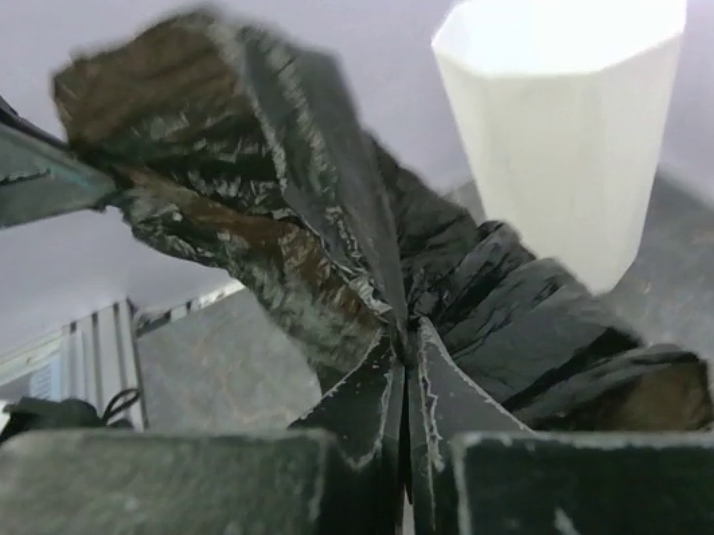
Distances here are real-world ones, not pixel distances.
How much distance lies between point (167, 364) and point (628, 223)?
1.808 feet

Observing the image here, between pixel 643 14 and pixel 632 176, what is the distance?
0.150 metres

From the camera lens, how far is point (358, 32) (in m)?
0.727

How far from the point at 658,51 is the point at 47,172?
0.418 meters

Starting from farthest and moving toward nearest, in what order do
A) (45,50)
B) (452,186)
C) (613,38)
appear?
(452,186) → (45,50) → (613,38)

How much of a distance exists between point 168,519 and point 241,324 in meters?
0.721

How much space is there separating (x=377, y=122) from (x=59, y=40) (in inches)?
15.12

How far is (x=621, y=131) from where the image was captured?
1.502 ft

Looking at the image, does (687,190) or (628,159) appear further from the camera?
(687,190)

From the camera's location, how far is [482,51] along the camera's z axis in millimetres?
580

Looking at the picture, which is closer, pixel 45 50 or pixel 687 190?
pixel 45 50

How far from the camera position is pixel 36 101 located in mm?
650

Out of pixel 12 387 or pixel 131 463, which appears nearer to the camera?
pixel 131 463

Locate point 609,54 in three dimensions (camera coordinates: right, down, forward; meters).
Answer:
(0.255, -0.214, 0.558)

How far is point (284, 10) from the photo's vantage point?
68.2 centimetres

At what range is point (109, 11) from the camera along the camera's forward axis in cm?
62.3

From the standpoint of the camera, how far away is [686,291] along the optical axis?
58.9 cm

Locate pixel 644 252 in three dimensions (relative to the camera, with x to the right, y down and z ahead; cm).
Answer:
(33.4, -1.8, 64.2)

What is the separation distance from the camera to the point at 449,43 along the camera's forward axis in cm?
53.4

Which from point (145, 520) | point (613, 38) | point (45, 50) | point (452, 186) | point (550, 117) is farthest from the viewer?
point (452, 186)

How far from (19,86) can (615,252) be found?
0.642m

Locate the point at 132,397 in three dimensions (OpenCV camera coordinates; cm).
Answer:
(-25.5, 14.9, 69.6)

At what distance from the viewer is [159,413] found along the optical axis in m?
0.674
